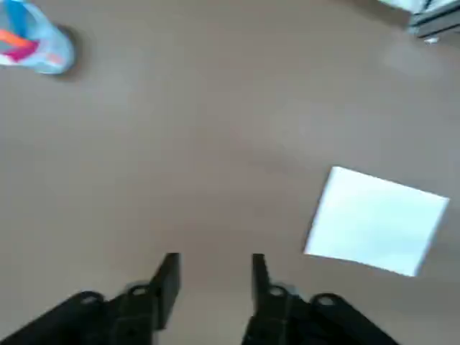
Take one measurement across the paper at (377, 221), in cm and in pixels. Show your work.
True span ≈ 20.9 cm
Edge pixels: (365, 264), (389, 181)
Span in pixels = √((389 - 365)² + (264 - 181)²) = 86 px
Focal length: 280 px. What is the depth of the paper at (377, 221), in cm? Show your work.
Distance from the camera = focal length · true span / span in pixels = 280 · 20.9 / 86 = 68.0 cm
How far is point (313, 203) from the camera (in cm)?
62.6
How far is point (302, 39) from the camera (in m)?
0.55
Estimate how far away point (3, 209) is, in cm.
51.9
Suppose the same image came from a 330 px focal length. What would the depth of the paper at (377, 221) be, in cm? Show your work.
Distance from the camera = focal length · true span / span in pixels = 330 · 20.9 / 86 = 80.2 cm
